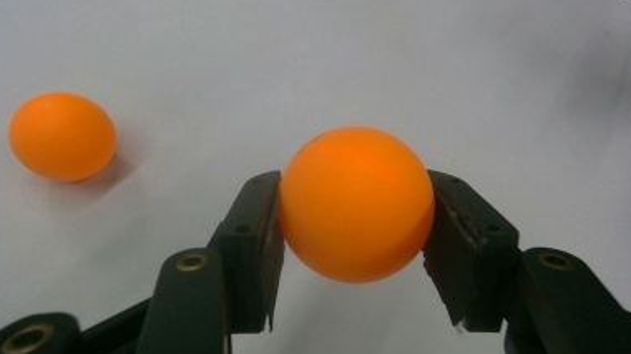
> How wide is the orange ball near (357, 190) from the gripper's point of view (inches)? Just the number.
1.3
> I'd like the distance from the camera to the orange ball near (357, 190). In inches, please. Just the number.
2.6
